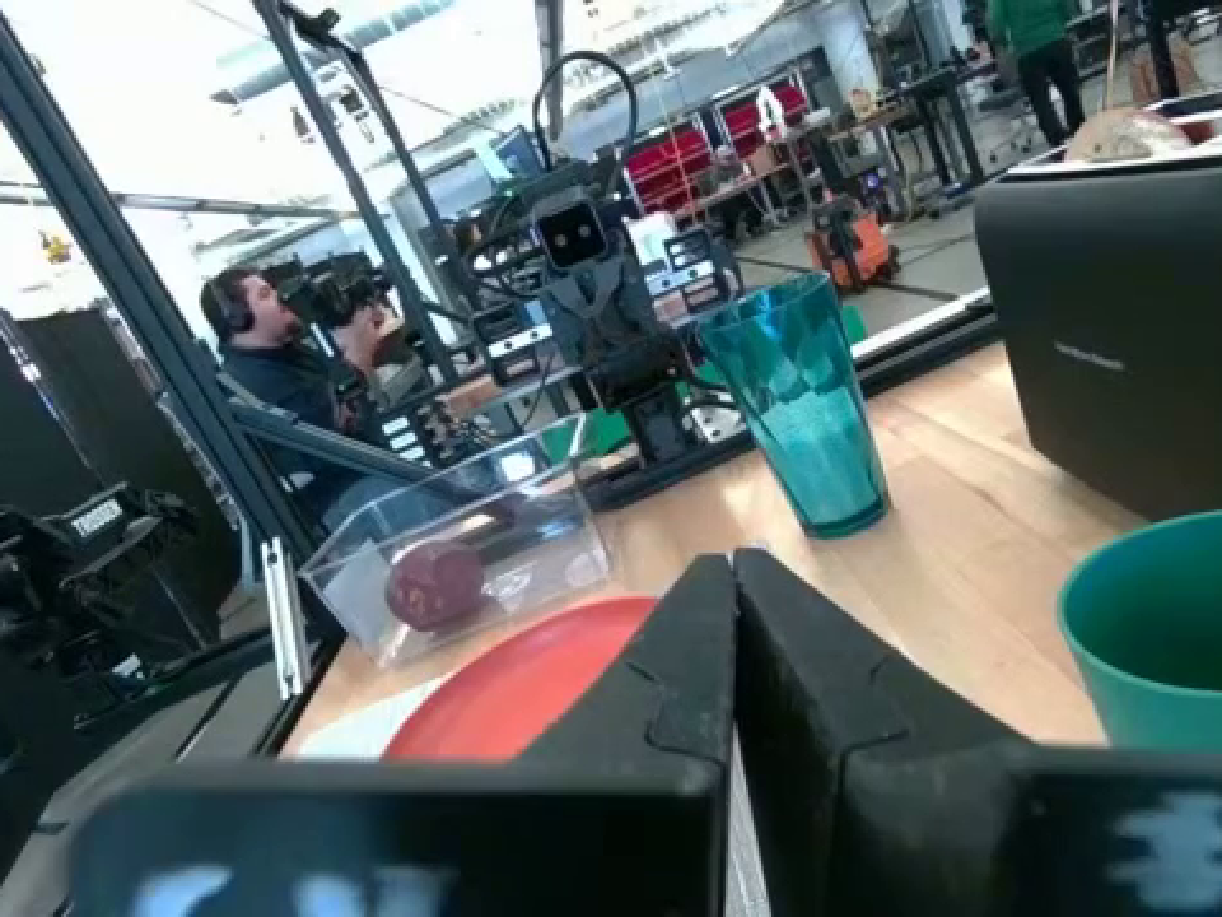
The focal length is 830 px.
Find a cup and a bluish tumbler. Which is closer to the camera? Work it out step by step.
Cup: at (1195, 607), depth: about 23.4 cm
Bluish tumbler: at (777, 342), depth: about 49.1 cm
Compare the depths: 23.4 < 49.1
Closer to the camera: cup
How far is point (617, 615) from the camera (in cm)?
50.4
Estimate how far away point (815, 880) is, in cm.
7.1
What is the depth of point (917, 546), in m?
0.48
